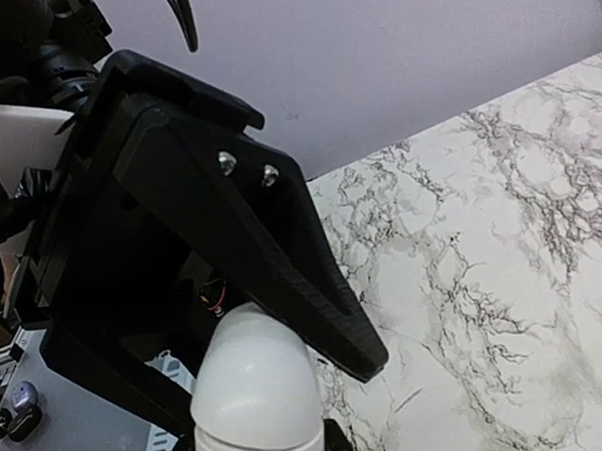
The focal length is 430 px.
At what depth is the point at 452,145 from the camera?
568mm

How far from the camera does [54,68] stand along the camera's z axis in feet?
0.47

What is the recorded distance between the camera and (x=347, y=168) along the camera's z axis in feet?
2.12

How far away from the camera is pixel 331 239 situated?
0.53 m

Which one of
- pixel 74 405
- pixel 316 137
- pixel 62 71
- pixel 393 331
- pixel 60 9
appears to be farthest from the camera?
pixel 316 137

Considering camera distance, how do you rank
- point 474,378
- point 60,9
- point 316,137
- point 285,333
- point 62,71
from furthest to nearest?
point 316,137 > point 474,378 > point 60,9 > point 62,71 > point 285,333

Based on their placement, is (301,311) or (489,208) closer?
(301,311)

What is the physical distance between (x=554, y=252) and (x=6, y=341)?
286.8cm

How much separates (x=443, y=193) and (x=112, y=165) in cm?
45.5

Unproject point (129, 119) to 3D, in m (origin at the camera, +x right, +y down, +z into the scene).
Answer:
(-0.041, -0.026, 0.097)

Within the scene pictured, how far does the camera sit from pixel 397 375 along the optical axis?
34.0 centimetres

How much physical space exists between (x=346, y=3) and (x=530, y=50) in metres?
0.33

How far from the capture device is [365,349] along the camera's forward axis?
0.10m

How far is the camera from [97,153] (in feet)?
0.33

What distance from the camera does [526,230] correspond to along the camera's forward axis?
15.46 inches

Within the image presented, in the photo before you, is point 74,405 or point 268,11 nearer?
point 74,405

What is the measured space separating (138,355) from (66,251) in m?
0.05

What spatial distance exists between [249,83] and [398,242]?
1.141ft

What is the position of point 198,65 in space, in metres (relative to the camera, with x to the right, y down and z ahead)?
(-0.154, -0.248, 0.616)

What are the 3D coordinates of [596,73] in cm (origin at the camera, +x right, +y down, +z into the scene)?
(46.4, -23.0, 53.2)

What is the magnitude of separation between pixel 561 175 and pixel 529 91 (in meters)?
0.23

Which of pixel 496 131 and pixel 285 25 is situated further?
pixel 285 25

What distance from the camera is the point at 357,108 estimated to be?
67.2cm
